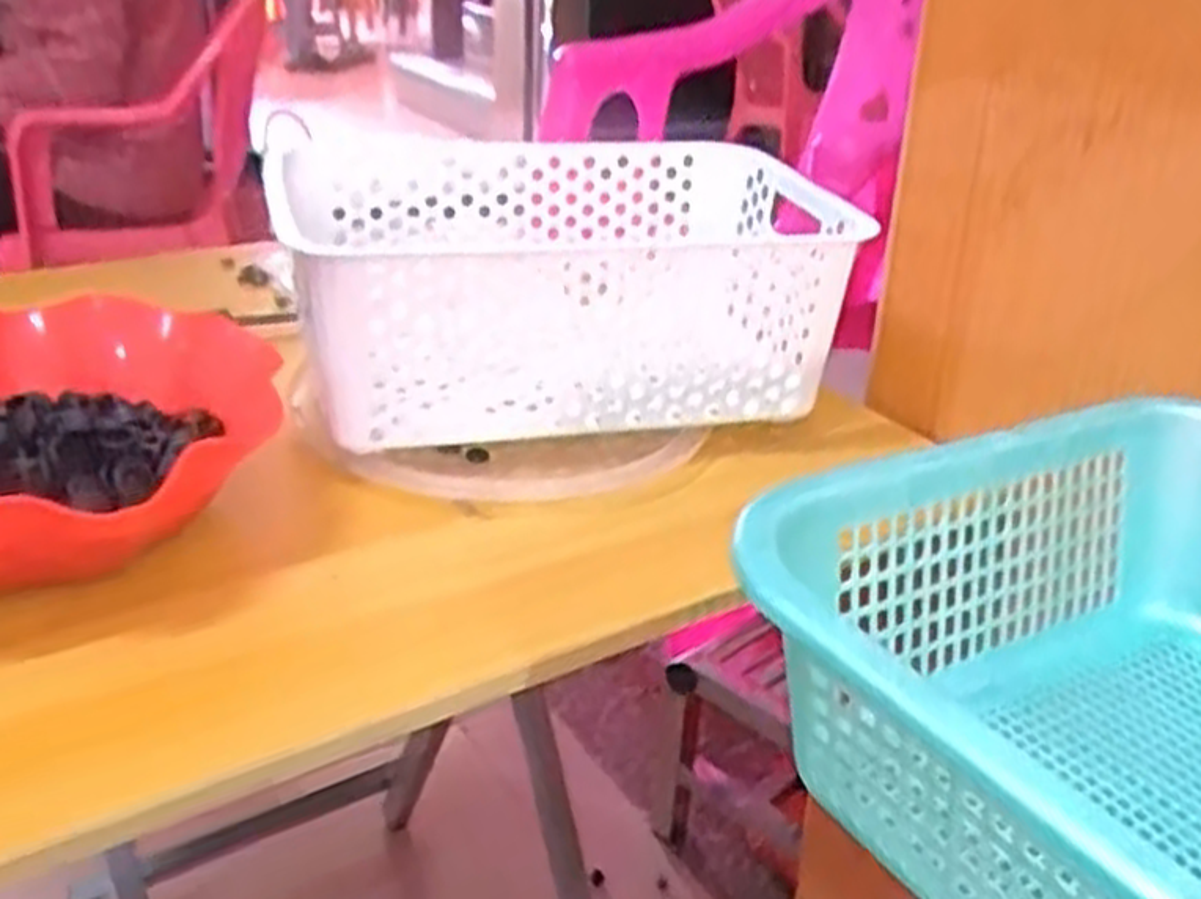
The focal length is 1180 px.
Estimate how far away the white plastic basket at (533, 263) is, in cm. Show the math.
Edge pixels: (262, 188), (877, 229)
Physical size ≈ 37.4 cm
Apparent size = sqrt((877 - 262)^2 + (229 - 188)^2) = 616 px
Distance = focal length * physical size / apparent size = 1180 * 37.4 / 616 = 71.6 cm
